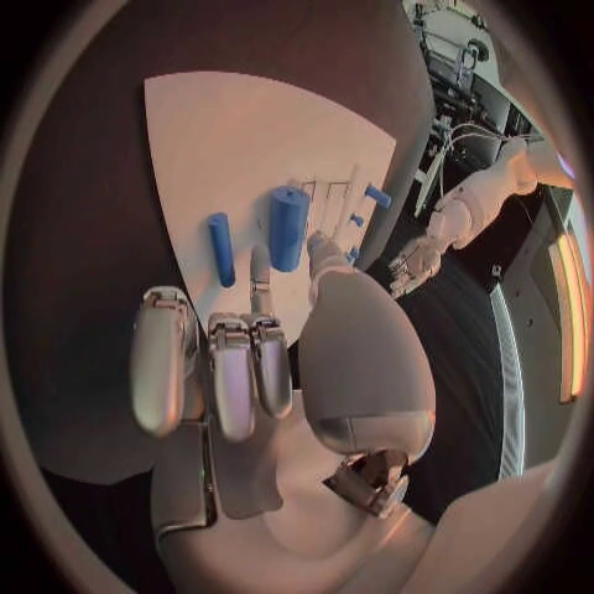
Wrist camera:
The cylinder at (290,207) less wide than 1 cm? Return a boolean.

False

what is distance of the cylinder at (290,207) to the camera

About 12.2 cm

